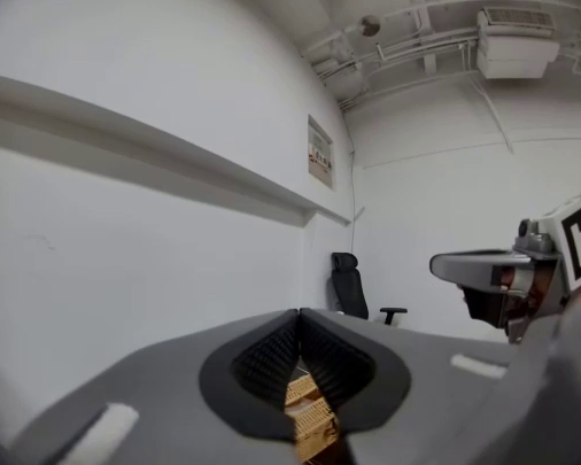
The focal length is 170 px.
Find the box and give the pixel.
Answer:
[306, 404]

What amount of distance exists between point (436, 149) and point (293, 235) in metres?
1.69

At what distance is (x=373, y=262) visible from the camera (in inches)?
64.39

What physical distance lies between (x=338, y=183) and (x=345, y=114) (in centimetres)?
123.8

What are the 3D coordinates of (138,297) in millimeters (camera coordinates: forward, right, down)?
(483, -544, 240)

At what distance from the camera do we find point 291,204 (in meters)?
1.24

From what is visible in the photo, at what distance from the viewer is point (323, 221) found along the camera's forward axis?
1.36m

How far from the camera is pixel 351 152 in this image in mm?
1895

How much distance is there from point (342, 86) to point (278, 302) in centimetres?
234.2

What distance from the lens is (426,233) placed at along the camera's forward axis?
1369mm

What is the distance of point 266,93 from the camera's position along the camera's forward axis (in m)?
0.83

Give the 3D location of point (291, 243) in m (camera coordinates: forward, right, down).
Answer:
(1.210, 0.004, 0.081)

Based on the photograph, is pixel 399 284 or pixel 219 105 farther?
pixel 399 284

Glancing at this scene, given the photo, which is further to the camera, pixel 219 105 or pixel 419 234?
pixel 419 234

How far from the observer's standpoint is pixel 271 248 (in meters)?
1.05

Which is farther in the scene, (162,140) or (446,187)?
(446,187)

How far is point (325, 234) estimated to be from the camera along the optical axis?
1.39 metres

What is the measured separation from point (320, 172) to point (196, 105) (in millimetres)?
1060
